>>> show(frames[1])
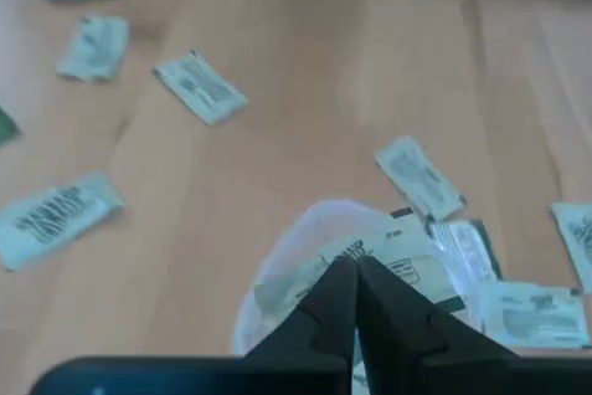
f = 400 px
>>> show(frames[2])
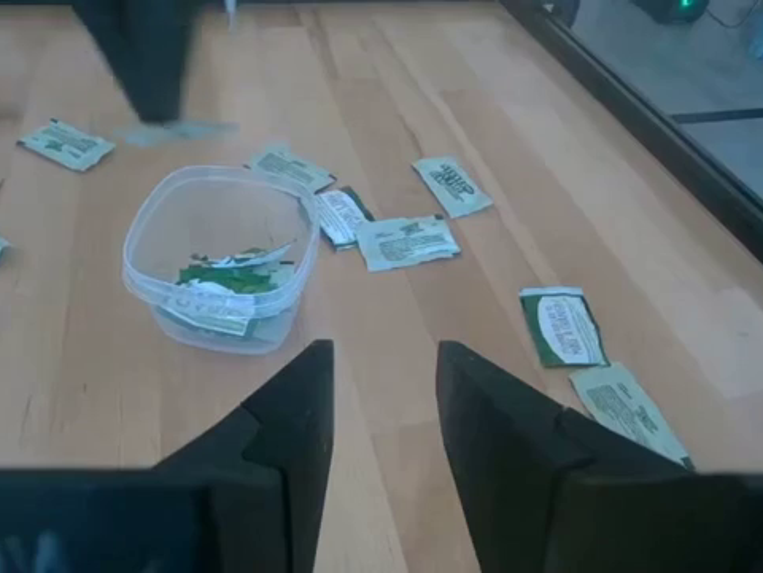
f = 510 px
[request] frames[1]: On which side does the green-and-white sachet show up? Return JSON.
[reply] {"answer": "left"}
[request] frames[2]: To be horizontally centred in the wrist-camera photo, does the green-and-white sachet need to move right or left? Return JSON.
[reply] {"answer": "left"}
